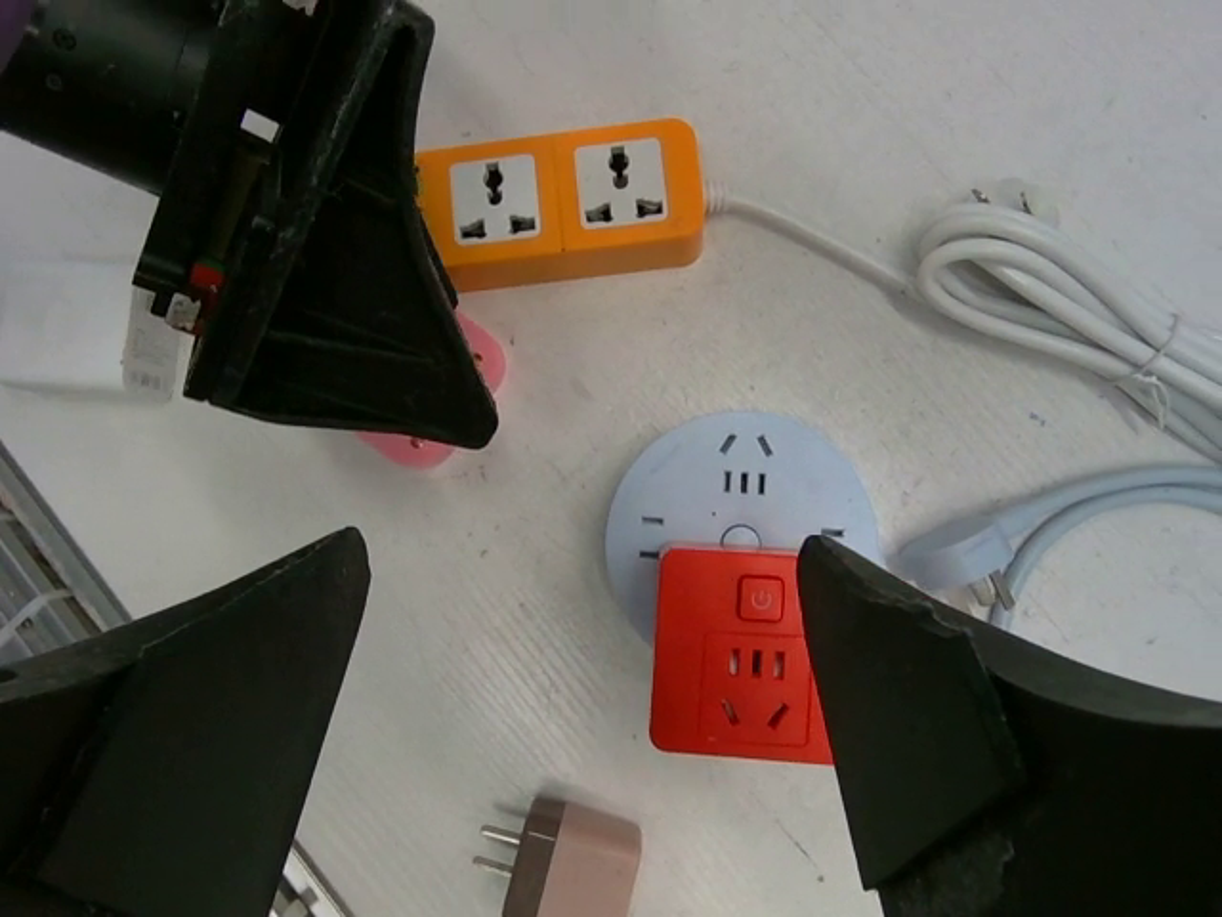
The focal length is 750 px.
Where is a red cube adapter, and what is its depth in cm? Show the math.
Position in the image: (736, 696)
Edges: (740, 755), (751, 551)
Apparent size = sqrt((751 - 740)**2 + (755 - 551)**2) = 204 px
True size ~ 5.8 cm
Distance from the camera = focal length * true size / apparent size = 750 * 5.8 / 204 = 21.3 cm
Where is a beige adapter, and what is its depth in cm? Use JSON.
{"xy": [579, 854], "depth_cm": 27.2}
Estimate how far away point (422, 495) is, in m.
0.314
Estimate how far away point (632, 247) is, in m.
0.290
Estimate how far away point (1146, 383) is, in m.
0.287
